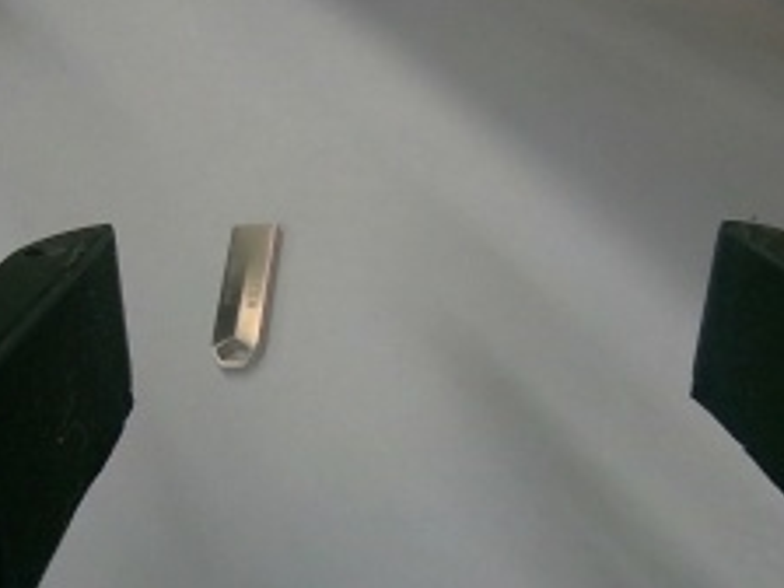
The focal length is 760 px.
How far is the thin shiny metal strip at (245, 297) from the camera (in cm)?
20.0
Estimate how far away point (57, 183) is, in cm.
22.3
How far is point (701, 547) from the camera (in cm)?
14.1
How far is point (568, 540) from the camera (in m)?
0.147
